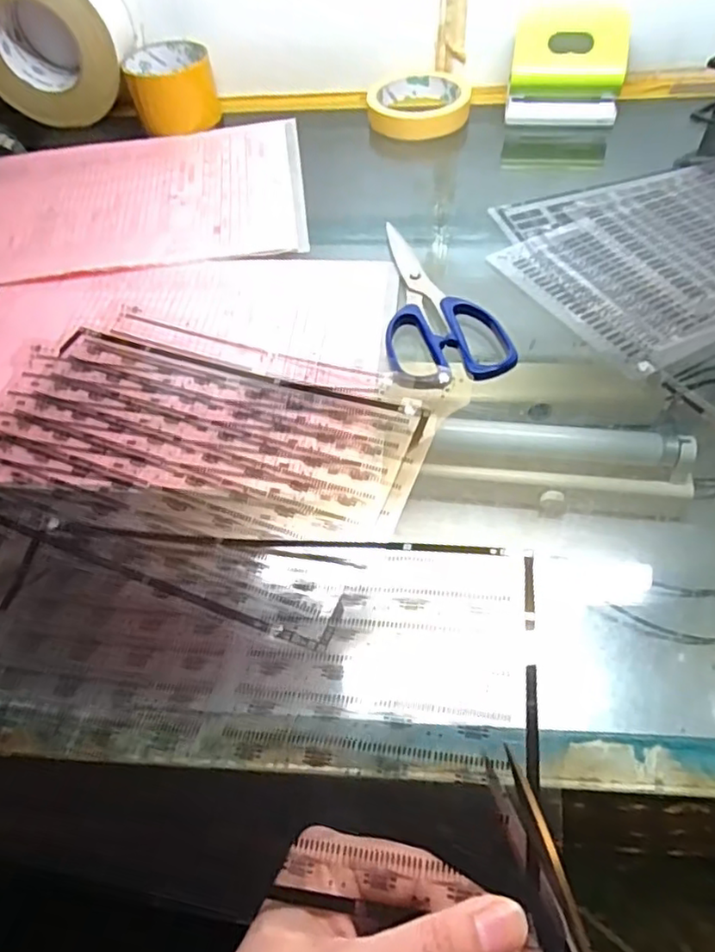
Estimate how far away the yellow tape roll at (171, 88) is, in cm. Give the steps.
Opposite edges: (160, 41), (183, 135)
Physical size parallel to the image plane ≈ 9.4 cm
Size in pixels = √((183 - 160)² + (135 - 41)²) = 97 px
Focal length ≈ 620 px
Depth = focal length × physical size / size in pixels = 620 × 9.4 / 97 = 60.1 cm
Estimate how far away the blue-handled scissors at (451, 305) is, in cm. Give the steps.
Opposite edges: (386, 237), (518, 356)
Physical size parallel to the image plane ≈ 12.0 cm
Size in pixels = √((518 - 386)² + (356 - 237)²) = 178 px
Depth = focal length × physical size / size in pixels = 620 × 12.0 / 178 = 41.8 cm
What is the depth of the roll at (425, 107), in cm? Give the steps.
Opposite edges: (366, 111), (470, 103)
Physical size parallel to the image plane ≈ 10.0 cm
Size in pixels = √((470 - 366)² + (111 - 103)²) = 104 px
Depth = focal length × physical size / size in pixels = 620 × 10.0 / 104 = 59.6 cm
